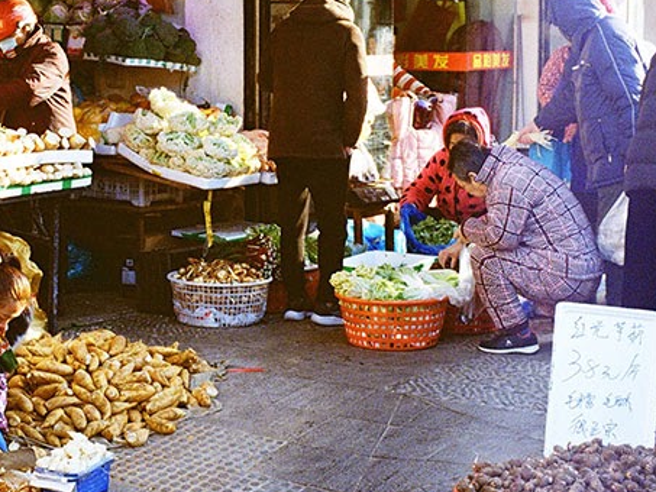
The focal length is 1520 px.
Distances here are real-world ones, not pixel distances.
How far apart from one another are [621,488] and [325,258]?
4.34 m

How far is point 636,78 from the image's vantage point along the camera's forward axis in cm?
1028

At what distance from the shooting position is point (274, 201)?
448 inches

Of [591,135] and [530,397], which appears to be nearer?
[530,397]

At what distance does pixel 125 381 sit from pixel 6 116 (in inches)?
114

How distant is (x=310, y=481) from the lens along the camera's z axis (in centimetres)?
711

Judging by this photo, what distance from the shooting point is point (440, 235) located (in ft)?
37.2

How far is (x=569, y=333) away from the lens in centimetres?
668

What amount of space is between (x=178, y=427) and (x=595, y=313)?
237cm

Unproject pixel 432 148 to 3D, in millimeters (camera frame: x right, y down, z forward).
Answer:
(871, -817, 12725)

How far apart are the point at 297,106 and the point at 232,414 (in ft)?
8.65

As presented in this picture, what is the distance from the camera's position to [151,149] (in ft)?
34.7

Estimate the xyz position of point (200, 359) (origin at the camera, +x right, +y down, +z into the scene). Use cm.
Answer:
(-75, 67, 888)

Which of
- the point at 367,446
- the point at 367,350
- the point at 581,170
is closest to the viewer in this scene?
the point at 367,446

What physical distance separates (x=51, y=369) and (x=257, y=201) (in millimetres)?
3722

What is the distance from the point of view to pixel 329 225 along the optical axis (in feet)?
33.3

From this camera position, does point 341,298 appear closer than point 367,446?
No

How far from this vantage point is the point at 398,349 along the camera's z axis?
951 cm

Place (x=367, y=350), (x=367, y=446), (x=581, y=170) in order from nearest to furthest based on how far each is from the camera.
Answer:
(x=367, y=446) < (x=367, y=350) < (x=581, y=170)

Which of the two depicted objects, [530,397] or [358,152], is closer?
[530,397]

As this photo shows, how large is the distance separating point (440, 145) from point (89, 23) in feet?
10.3

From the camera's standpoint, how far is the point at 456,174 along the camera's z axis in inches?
364

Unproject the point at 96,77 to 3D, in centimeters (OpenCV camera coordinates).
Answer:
(-191, -139, 1246)
